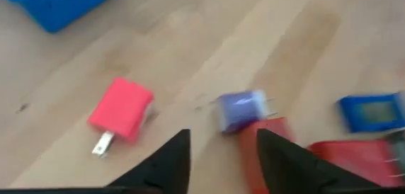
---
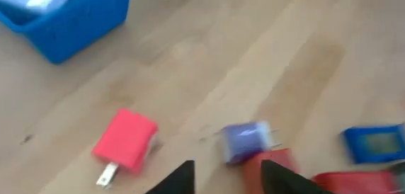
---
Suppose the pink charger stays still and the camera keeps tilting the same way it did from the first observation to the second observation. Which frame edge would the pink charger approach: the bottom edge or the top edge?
The bottom edge.
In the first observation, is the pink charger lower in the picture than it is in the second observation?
No.
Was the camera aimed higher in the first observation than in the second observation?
No.
